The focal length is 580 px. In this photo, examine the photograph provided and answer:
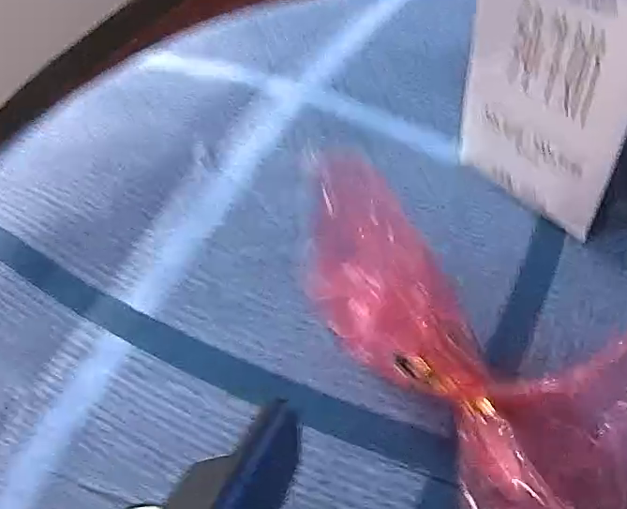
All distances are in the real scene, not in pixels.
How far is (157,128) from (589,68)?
15.9 cm

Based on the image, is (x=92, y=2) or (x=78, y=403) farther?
(x=92, y=2)

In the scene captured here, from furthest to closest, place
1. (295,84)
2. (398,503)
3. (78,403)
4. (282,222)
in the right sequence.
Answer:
(295,84) > (282,222) > (78,403) > (398,503)

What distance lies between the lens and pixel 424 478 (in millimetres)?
136

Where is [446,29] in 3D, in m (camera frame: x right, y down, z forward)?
(0.055, -0.100, 0.237)

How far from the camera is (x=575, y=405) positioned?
4.45 inches

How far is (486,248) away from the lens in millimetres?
174

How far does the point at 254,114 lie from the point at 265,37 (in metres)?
0.051

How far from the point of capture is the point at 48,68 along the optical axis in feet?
4.143

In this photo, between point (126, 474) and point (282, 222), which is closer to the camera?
point (126, 474)

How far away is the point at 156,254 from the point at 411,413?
97 millimetres

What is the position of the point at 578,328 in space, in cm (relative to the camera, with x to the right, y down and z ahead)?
(7.6, 2.2, 15.4)

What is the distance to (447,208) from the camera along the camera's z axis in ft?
0.604

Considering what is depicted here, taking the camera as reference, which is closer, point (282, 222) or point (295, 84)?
point (282, 222)

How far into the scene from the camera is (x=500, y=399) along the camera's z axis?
11.9 cm

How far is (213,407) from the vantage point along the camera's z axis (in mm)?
155

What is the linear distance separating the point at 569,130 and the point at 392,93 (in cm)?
8.4

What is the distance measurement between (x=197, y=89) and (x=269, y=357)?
0.401ft

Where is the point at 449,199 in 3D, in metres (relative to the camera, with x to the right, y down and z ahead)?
(0.044, -0.018, 0.186)

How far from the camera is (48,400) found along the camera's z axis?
161 mm

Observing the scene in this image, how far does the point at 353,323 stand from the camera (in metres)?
0.149

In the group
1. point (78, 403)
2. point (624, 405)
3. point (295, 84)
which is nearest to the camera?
point (624, 405)

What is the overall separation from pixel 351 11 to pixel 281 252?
13.2cm
